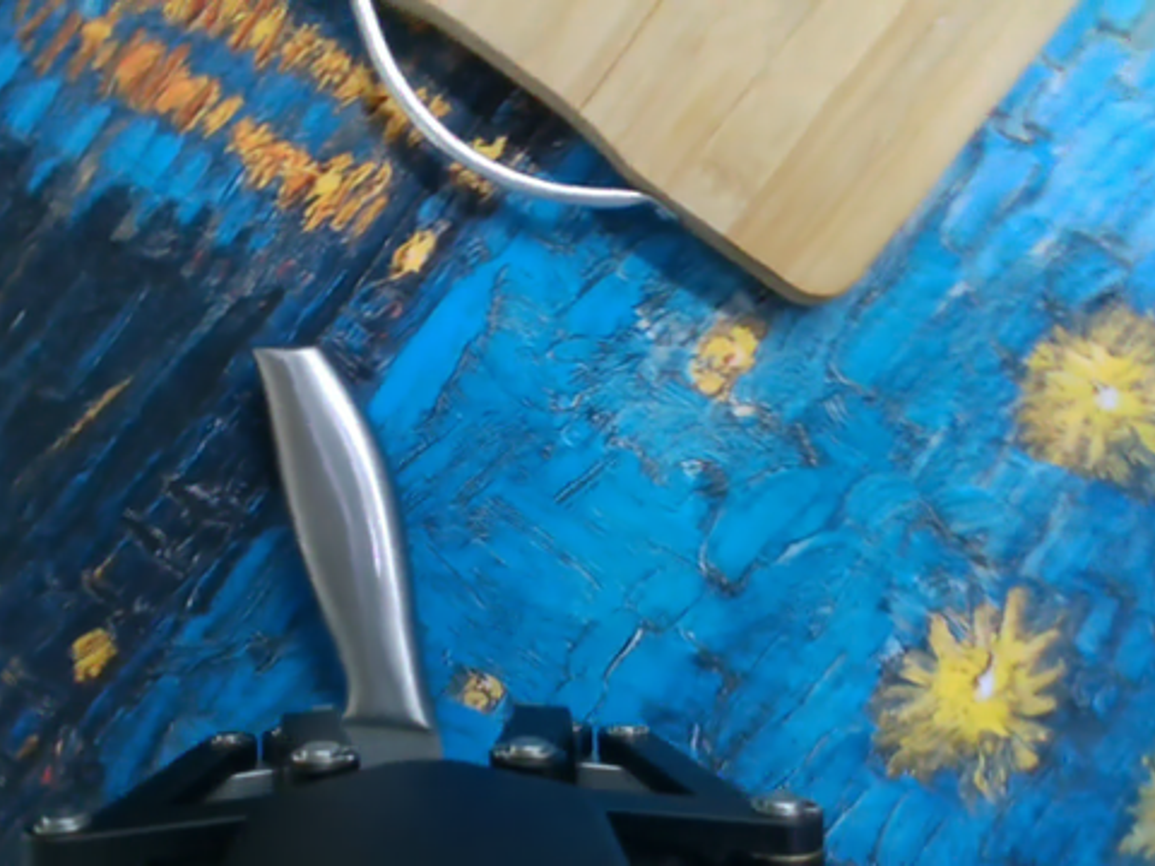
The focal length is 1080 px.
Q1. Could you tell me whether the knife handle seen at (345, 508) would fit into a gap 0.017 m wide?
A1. no

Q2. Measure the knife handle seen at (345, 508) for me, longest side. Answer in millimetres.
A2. 112 mm

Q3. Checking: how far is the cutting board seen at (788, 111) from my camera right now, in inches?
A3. 12.3 in

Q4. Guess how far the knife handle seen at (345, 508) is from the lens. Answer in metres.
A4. 0.315 m

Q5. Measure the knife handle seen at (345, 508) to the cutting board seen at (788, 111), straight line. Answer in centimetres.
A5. 17.1 cm

